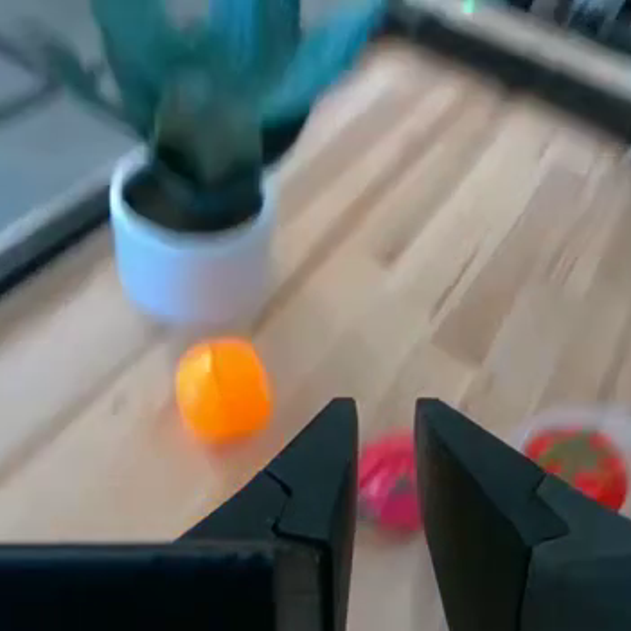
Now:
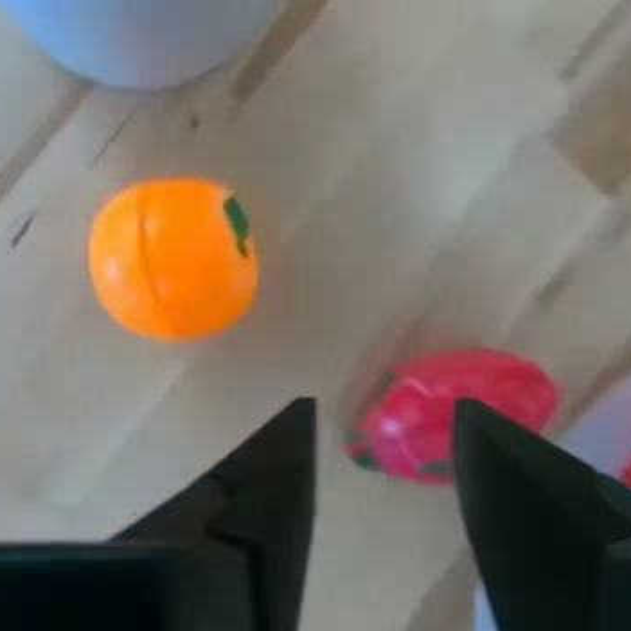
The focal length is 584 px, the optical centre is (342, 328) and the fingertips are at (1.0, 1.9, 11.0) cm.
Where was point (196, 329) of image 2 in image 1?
[241, 426]
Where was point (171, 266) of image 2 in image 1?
[230, 382]
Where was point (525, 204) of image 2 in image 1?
[427, 374]
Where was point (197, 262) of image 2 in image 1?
[244, 378]
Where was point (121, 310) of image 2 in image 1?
[195, 414]
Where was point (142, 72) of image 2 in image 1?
[200, 308]
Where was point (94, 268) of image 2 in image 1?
[180, 393]
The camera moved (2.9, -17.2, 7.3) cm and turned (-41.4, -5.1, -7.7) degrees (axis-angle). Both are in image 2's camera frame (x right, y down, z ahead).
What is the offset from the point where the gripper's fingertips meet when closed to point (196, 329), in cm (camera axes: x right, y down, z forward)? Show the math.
Same point in image 1: (241, 426)
Lens distortion: small
With the camera's turn undone = (241, 426) rotated by (41.4, 5.1, 7.7) degrees = (302, -47)
Parallax in y = -47 - 329 = -376 px
Pixels from centre = -47 - 328 = -375 px
Depth = (focal length * move down - pixels from centre * move ahead) / parallax = (584 * (-17.2) - (-375) * 7.3) / (-376) = (-10044.8 - (-2737.5)) / (-376) = -7307.3 / (-376) = 19.4 cm
Right of the camera = (x - centre x) * depth / focal length = (196 - 342) * 19.4 / 584 = -4.8 cm
Down from the camera = (y - centre y) * depth / focal length = (329 - 328) * 19.4 / 584 = 0.0 cm
From the fingertips = (right, down, depth) - fingertips = (-4.8, 0.0, 19.4) - (1.0, 1.9, 11.0) = (-5.8, -1.9, 8.4) cm
If I closed now, would that point be between the fingertips? no
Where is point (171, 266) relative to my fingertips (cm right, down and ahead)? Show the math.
Same point in image 1: (230, 382)
Lens distortion: small
With the camera's turn undone = (230, 382) rotated by (41.4, 5.1, 7.7) degrees = (292, -112)
Parallax in y = -112 - 266 = -378 px
Pixels from centre = -112 - 328 = -440 px
Depth = (focal length * move down - pixels from centre * move ahead) / parallax = (584 * (-17.2) - (-440) * 7.3) / (-378) = (-10044.8 - (-3212)) / (-378) = -6832.8 / (-378) = 18.1 cm
Right of the camera = (x - centre x) * depth / focal length = (171 - 342) * 18.1 / 584 = -5.3 cm
Down from the camera = (y - centre y) * depth / focal length = (266 - 328) * 18.1 / 584 = -1.9 cm
From the fingertips = (right, down, depth) - fingertips = (-5.3, -1.9, 18.1) - (1.0, 1.9, 11.0) = (-6.3, -3.8, 7.1) cm
If I closed now, would that point be between the fingertips? no
